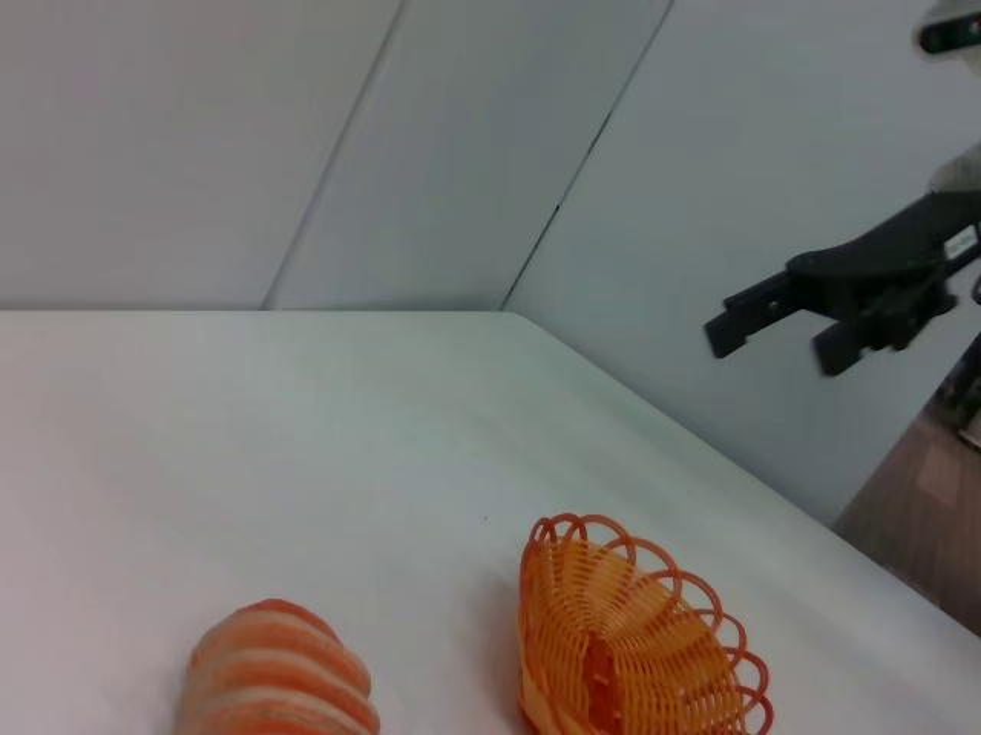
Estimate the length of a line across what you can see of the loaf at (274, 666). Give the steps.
Real size ≈ 5.6 cm
Edges: (187, 666), (364, 666)
Size in the image = 364 - 187 = 177 px
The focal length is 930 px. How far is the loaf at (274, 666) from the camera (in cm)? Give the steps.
Depth = focal length * real size / size in the image = 930 * 5.6 / 177 = 29.4 cm
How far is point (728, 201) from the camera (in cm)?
87.6
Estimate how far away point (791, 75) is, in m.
0.839
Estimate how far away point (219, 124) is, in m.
0.510
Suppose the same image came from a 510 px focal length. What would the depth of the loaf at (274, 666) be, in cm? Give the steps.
Depth = focal length * real size / size in the image = 510 * 5.6 / 177 = 16.1 cm
